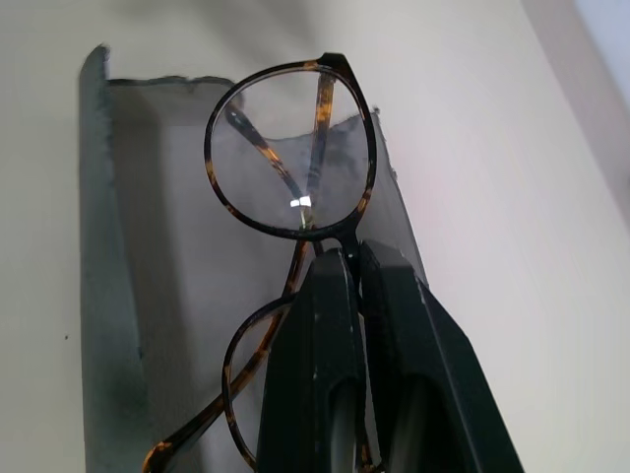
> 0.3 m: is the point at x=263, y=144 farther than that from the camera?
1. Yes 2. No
2. No
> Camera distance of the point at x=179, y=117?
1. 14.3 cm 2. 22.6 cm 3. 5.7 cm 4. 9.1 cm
1. 14.3 cm
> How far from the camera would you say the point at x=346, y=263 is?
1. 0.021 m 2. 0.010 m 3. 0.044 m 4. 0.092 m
4. 0.092 m
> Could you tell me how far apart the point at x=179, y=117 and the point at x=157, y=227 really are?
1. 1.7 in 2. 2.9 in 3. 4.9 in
1. 1.7 in
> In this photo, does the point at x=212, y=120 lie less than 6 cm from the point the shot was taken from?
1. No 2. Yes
1. No
